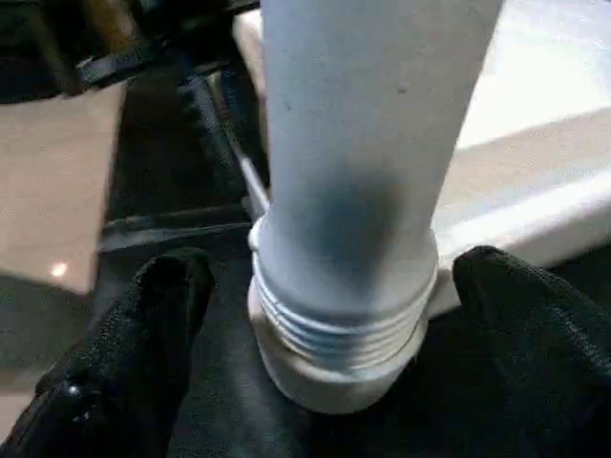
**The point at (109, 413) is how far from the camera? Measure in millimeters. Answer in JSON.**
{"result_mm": 61}

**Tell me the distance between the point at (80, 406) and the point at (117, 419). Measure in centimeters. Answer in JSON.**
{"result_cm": 0.7}

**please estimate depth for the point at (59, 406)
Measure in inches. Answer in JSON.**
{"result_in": 2.2}

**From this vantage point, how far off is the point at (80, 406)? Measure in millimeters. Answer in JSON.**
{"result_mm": 58}

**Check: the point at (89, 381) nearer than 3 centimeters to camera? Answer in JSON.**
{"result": false}

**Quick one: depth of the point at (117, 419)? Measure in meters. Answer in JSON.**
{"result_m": 0.062}

